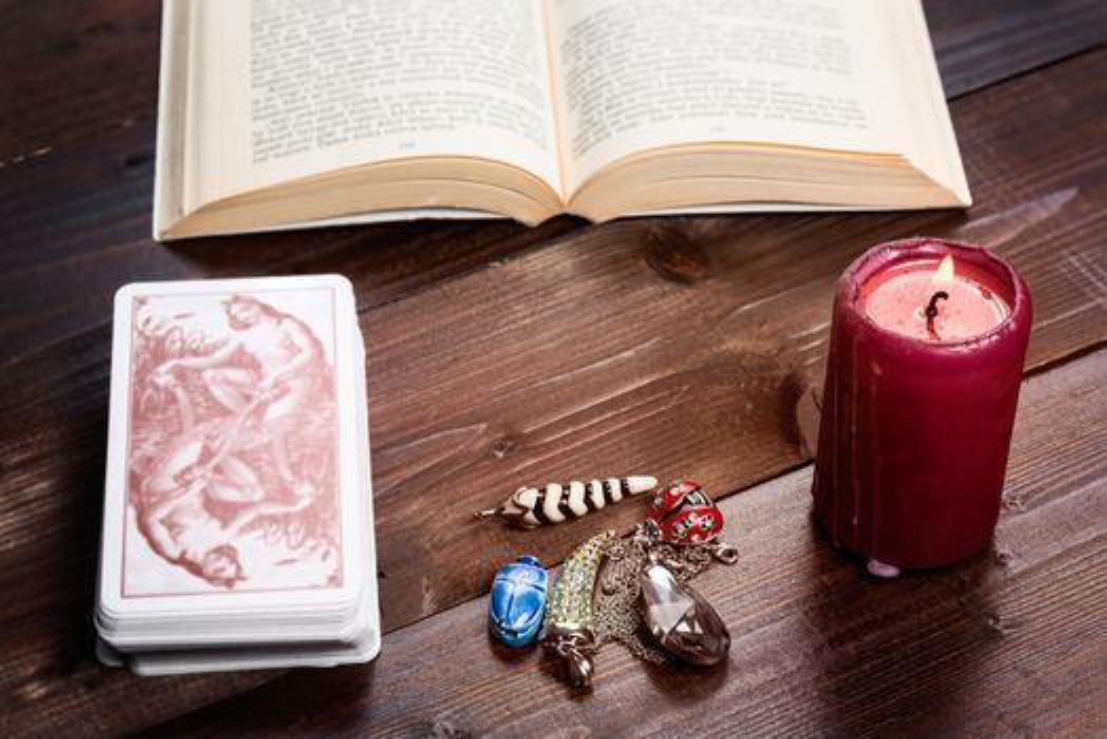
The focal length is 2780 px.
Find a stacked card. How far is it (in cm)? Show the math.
Position in the image: (239, 478)
Edge pixels: (235, 668), (239, 279)
Size in the image = √((239 − 235)² + (668 − 279)²) = 389 px
Real size ≈ 10.6 cm
Depth = focal length × real size / size in the image = 2780 × 10.6 / 389 = 75.8 cm
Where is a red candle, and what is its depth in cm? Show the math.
Position in the image: (922, 404)
Edge pixels: (892, 573), (943, 243)
Size in the image = √((943 − 892)² + (573 − 243)²) = 334 px
Real size ≈ 8.8 cm
Depth = focal length × real size / size in the image = 2780 × 8.8 / 334 = 73.2 cm
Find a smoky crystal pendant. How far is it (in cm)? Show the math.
Position in the image: (683, 619)
Edge pixels: (643, 571), (719, 661)
Size in the image = √((719 − 643)² + (661 − 571)²) = 118 px
Real size ≈ 3.2 cm
Depth = focal length × real size / size in the image = 2780 × 3.2 / 118 = 75.4 cm
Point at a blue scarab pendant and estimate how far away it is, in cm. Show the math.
Position in the image: (518, 600)
Edge pixels: (508, 645), (527, 556)
Size in the image = √((527 − 508)² + (645 − 556)²) = 91 px
Real size ≈ 2.5 cm
Depth = focal length × real size / size in the image = 2780 × 2.5 / 91 = 76.4 cm
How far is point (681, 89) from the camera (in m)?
0.869
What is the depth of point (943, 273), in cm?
72.7
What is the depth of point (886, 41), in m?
0.901
